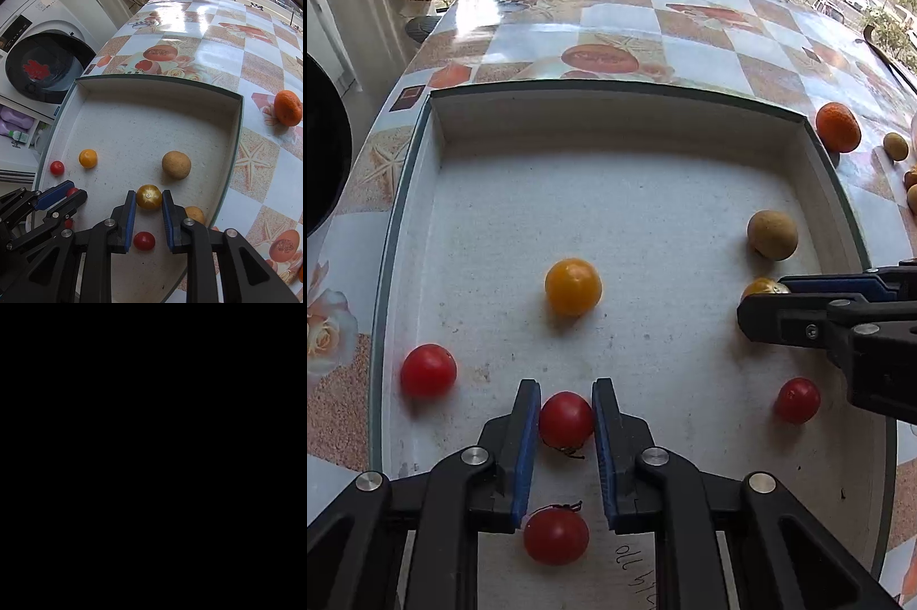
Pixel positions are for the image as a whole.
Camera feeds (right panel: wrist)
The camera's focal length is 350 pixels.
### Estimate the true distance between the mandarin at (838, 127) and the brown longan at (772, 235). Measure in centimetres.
13.5 centimetres

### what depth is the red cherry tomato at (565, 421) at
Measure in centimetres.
11.3 centimetres

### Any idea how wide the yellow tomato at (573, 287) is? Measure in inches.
0.8 inches

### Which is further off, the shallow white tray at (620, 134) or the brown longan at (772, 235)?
The shallow white tray

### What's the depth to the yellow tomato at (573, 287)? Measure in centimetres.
12.6 centimetres

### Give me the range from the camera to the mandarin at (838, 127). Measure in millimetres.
164 millimetres

